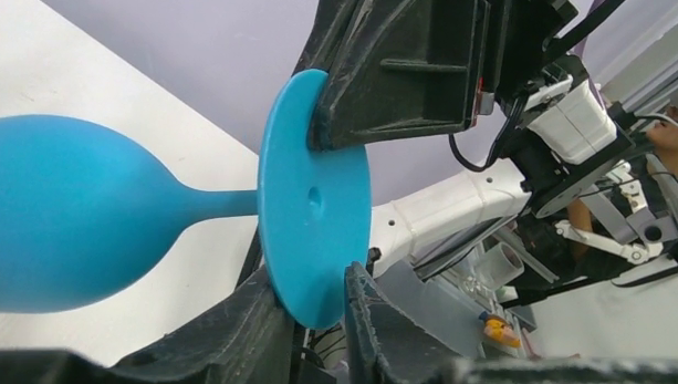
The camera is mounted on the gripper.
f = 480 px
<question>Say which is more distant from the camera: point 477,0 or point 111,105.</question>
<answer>point 111,105</answer>
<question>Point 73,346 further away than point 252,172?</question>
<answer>nope</answer>
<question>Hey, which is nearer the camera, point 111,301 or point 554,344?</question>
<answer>point 111,301</answer>
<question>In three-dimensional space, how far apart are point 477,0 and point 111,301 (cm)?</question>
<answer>40.6cm</answer>
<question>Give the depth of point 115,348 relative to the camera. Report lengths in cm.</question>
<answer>41.0cm</answer>
